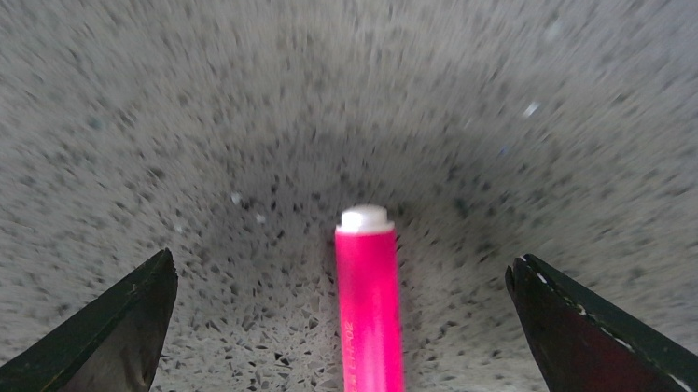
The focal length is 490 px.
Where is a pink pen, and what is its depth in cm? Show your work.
Location: (369, 308)
Edges: (339, 301), (398, 297)
Span in pixels = √((398 - 339)² + (301 - 297)²) = 59 px
Actual span ≈ 1.4 cm
Distance = focal length × actual span / span in pixels = 490 × 1.4 / 59 = 11.6 cm
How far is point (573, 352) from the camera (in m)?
0.076
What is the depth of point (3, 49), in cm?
12.4
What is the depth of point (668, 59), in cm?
11.4
